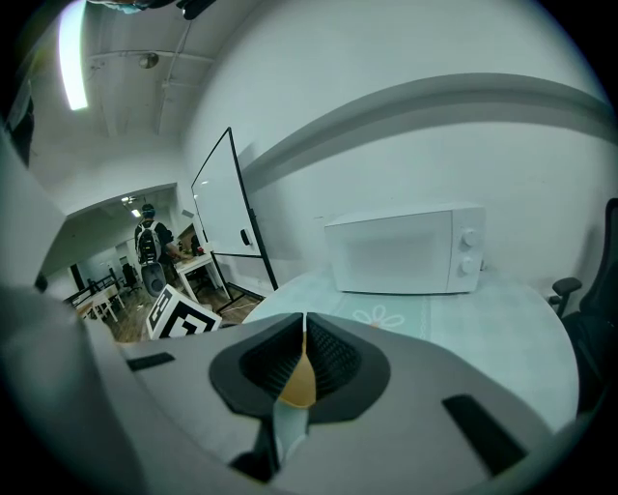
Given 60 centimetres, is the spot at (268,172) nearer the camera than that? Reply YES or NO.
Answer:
NO
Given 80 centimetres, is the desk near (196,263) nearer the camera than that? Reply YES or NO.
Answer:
NO
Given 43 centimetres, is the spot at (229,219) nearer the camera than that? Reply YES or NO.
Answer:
NO
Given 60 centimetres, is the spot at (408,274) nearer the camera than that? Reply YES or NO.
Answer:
YES
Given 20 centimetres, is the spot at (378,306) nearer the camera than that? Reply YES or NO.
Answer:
NO
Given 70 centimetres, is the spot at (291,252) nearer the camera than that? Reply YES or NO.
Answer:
NO
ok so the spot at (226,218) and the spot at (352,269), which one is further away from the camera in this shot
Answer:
The spot at (226,218)
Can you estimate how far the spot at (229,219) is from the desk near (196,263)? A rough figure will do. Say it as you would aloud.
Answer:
One hundred twenty-seven centimetres
